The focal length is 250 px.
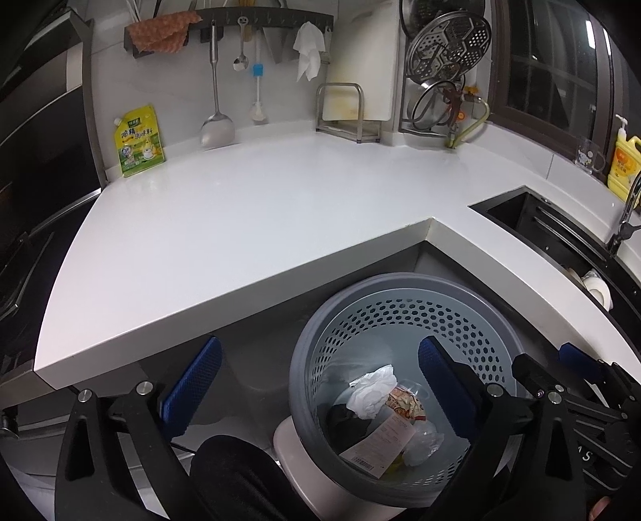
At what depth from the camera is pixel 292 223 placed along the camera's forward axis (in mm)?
258

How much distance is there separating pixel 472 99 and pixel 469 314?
71.4 centimetres

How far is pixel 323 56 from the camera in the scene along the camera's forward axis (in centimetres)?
53.7

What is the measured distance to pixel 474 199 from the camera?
34.9 cm

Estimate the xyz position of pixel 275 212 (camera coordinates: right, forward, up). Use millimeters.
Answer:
(-53, 278, 65)

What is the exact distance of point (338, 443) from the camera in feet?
1.065

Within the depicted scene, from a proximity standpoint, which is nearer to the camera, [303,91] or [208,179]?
[208,179]

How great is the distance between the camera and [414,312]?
12.81 inches

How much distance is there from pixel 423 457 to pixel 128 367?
1.343ft

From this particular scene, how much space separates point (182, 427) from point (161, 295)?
0.144 meters

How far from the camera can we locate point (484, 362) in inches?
10.24

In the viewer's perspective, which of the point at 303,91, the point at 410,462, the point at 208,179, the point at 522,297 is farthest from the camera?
the point at 303,91

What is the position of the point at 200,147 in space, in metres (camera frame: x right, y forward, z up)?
(-0.335, 0.567, 0.337)

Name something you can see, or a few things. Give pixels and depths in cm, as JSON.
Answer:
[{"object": "bare worktop", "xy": [240, 225], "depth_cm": 25.7}]

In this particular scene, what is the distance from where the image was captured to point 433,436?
300 millimetres

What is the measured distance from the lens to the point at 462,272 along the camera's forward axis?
0.949ft

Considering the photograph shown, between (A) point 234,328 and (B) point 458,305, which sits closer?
(A) point 234,328

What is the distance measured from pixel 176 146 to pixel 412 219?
2.052 ft
